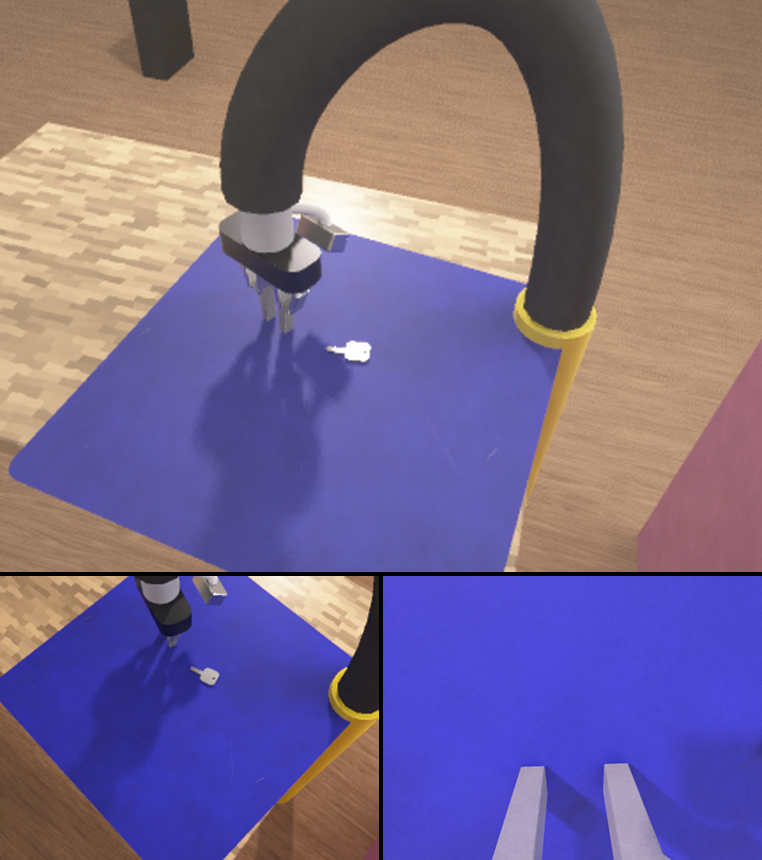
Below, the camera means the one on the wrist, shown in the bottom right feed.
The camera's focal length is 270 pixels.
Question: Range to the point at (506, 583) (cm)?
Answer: roughly 6cm

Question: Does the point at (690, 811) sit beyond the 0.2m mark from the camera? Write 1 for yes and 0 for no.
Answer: 0

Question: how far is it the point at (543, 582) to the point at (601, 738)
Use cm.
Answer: roughly 5cm

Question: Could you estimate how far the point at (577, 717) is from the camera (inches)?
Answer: roughly 3in

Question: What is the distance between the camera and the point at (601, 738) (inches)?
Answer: roughly 3in

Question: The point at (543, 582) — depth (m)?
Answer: roughly 0.06m

